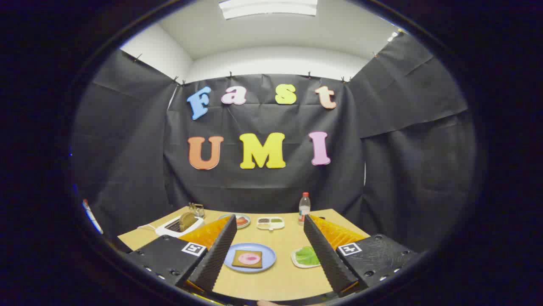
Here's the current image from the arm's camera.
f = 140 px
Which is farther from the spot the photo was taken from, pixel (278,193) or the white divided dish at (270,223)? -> pixel (278,193)
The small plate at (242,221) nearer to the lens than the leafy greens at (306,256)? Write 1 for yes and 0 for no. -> 0
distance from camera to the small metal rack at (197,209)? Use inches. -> about 27.9 in
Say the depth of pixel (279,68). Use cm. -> about 109.9 cm
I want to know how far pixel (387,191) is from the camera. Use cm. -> about 68.6 cm
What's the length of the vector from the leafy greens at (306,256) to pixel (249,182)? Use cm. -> about 75.1 cm
